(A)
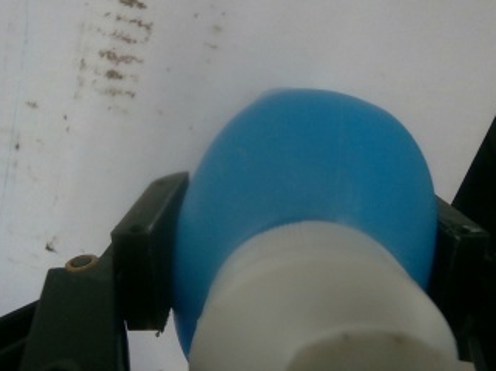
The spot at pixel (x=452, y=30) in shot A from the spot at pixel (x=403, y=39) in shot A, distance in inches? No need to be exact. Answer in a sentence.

Measured in 3D, the distance from the spot at pixel (x=452, y=30) in shot A to the spot at pixel (x=403, y=39) in shot A is 1 inch.

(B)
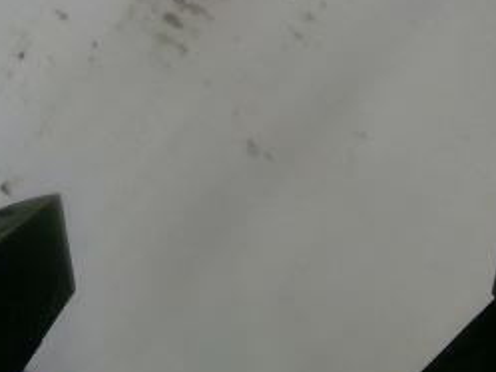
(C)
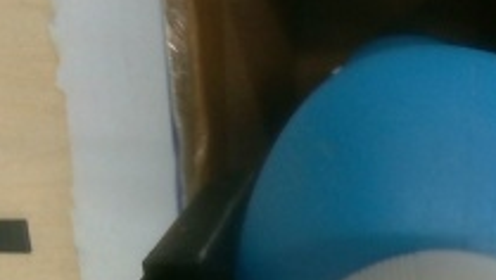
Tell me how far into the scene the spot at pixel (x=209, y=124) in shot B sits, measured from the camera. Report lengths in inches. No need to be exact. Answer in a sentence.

The z-distance from the camera to the spot at pixel (x=209, y=124) in shot B is 9 inches.

